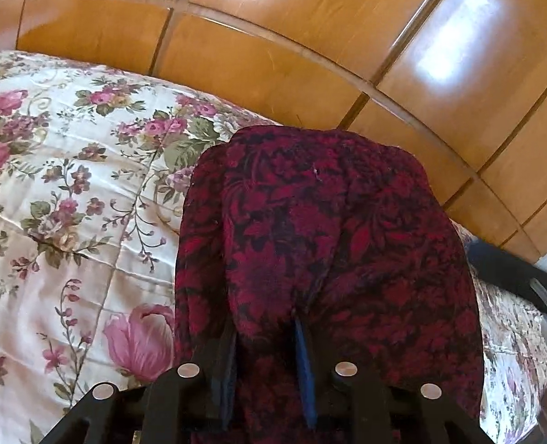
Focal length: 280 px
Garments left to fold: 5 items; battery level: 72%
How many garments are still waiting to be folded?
There are 5 items left to fold.
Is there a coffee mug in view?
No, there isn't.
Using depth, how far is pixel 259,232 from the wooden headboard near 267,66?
18.5 in
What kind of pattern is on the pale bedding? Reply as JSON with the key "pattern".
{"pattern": "floral"}
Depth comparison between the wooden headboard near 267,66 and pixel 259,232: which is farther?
The wooden headboard near 267,66
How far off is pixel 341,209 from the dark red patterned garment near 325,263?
1.2 in
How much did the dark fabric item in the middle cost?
The photo can't show what it cost, so I can't tell.
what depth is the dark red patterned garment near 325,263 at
4.9 in
